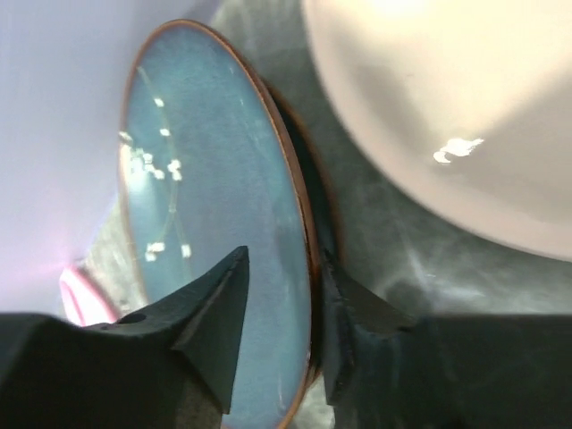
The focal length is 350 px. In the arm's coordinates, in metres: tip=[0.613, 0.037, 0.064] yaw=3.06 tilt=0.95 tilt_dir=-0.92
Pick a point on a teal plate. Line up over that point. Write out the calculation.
Teal plate: pixel (213, 182)
Where the gripper would land: (299, 249)
Offset right in the picture: about -0.078 m
Offset up in the picture: about 0.023 m
Picture right, in the arm's axes = (cos(yaw), sin(yaw)) = (cos(3.06), sin(3.06)) = (-0.997, 0.082)
Picture up, in the arm's axes = (-sin(yaw), cos(yaw)) = (-0.082, -0.997)
Move = offset right * picture right + offset up * picture up = -0.078 * (-0.997, 0.082) + 0.023 * (-0.082, -0.997) = (0.076, -0.029) m
New position = tip + move = (0.613, 0.037) + (0.076, -0.029) = (0.689, 0.008) m
Length of the move = sqrt(0.076^2 + (-0.029)^2) = 0.081 m
Lined up before the move (within 0.02 m)? 0.081 >= 0.02, so no
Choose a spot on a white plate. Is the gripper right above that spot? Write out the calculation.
White plate: pixel (450, 89)
Where the gripper would land: (299, 249)
Offset right in the picture: about 0.054 m
Offset up in the picture: about 0.066 m
Picture right, in the arm's axes = (cos(yaw), sin(yaw)) = (cos(3.06), sin(3.06)) = (-0.997, 0.082)
Picture up, in the arm's axes = (-sin(yaw), cos(yaw)) = (-0.082, -0.997)
Move = offset right * picture right + offset up * picture up = 0.054 * (-0.997, 0.082) + 0.066 * (-0.082, -0.997) = (-0.059, -0.061) m
New position = tip + move = (0.613, 0.037) + (-0.059, -0.061) = (0.554, -0.024) m
Length of the move = sqrt((-0.059)^2 + (-0.061)^2) = 0.085 m
Lined up (within 0.02 m)? 0.085 >= 0.02, so no
